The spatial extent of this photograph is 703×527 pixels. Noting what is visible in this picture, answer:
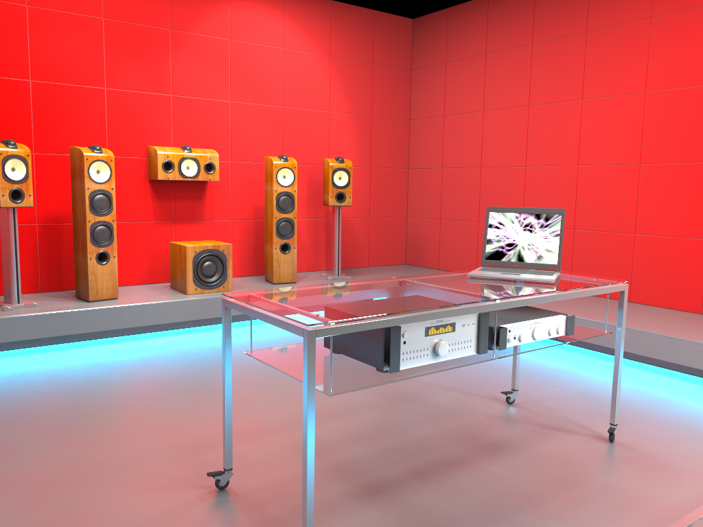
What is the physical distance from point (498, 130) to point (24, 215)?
12.6 ft

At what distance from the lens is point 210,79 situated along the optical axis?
16.4ft

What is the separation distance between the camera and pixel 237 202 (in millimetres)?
5249

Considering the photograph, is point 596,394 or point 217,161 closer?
point 596,394

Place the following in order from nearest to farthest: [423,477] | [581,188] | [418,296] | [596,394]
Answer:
[418,296] < [423,477] < [596,394] < [581,188]

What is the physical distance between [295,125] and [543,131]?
2146 mm

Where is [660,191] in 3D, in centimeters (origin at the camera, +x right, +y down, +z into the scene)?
(214, -50, 423)

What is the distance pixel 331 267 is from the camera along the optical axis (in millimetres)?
5903

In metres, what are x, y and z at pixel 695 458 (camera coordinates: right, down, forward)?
(1.37, 0.78, 2.43)

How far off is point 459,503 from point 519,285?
83 centimetres

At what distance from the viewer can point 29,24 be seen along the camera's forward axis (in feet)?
13.8

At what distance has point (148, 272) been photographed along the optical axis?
487 cm

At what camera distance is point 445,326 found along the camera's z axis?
6.45ft

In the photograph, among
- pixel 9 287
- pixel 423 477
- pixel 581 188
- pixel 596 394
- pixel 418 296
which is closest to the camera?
pixel 418 296

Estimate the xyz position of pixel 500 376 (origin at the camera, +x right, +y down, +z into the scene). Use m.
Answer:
(0.84, 0.64, 3.46)

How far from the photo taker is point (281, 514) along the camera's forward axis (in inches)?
77.2

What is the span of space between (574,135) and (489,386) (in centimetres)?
243

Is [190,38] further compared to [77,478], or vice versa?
[190,38]

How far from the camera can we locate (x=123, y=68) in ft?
15.1

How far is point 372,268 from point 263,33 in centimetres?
239

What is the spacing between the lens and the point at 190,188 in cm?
499

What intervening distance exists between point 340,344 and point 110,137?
3333 mm

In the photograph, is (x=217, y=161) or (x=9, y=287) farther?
(x=217, y=161)
